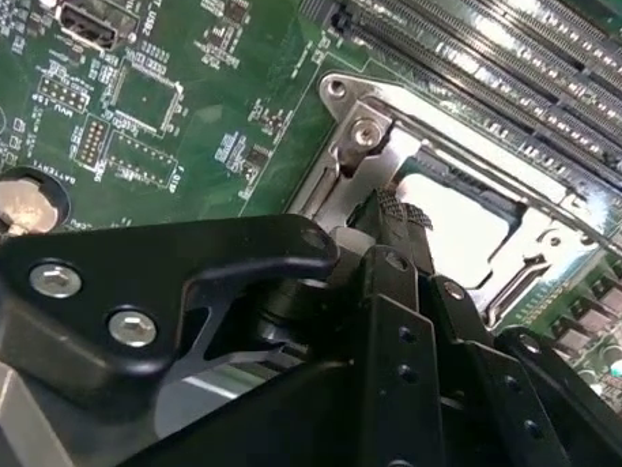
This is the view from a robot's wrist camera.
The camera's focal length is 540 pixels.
### How far do you reckon point (x=281, y=234) is from the cpu at (x=470, y=234) (cm)? Round it.
8

### Nearer to camera: point (x=192, y=14), or point (x=281, y=234)?
point (x=281, y=234)

### Tell me how far into the scene point (x=4, y=161) sits, measured from the camera. Use cm. Round it.
17

### am i right that point (x=302, y=425) is further from camera than point (x=520, y=104)
(yes/no)
no

